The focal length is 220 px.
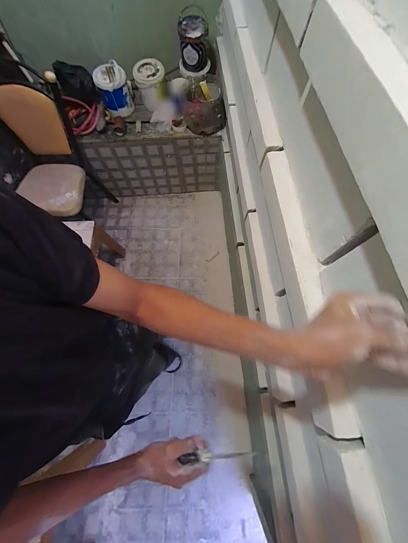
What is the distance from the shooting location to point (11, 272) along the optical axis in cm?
18.8

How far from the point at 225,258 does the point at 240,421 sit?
96.8 cm

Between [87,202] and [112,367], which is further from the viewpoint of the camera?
[87,202]

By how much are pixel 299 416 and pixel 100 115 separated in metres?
1.67

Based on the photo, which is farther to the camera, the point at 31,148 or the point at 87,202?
the point at 87,202

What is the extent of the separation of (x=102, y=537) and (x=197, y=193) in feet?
6.68

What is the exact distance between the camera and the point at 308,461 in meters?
0.52

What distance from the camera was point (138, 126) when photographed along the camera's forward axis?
1260mm

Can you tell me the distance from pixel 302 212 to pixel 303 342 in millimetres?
332

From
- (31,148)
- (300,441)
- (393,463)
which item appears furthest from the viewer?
(31,148)

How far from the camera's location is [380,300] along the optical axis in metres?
0.24

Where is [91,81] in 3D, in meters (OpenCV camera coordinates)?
(-0.603, -1.031, 1.108)

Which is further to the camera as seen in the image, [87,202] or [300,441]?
[87,202]

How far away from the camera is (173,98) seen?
1179mm

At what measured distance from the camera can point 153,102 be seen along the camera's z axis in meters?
1.20

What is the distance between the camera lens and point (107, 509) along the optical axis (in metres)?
1.22

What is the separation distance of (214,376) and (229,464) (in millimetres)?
417

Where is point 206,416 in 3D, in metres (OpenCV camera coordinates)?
(0.015, 0.818, 1.336)

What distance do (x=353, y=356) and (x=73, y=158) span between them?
5.049 ft

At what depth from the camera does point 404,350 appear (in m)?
0.22

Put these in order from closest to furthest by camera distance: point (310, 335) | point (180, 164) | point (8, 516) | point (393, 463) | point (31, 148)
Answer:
point (310, 335) → point (393, 463) → point (8, 516) → point (31, 148) → point (180, 164)

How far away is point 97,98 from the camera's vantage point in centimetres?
116.5

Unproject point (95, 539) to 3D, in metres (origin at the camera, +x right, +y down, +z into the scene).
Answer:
(-0.509, 1.250, 1.170)
